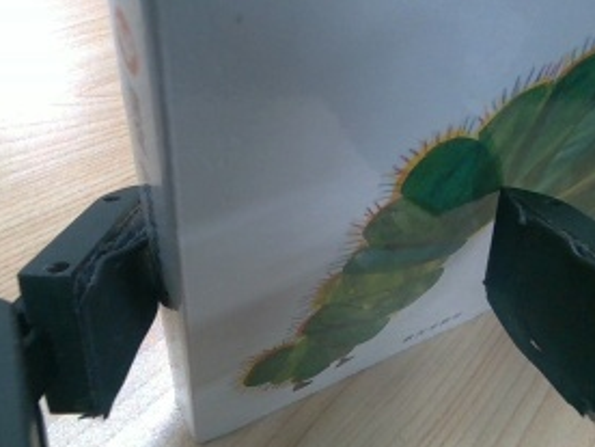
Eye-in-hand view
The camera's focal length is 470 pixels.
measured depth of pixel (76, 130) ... 205 millimetres
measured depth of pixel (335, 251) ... 85 millimetres
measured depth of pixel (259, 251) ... 75 millimetres
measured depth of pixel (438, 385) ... 154 millimetres
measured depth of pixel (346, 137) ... 67 millimetres
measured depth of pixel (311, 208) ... 74 millimetres
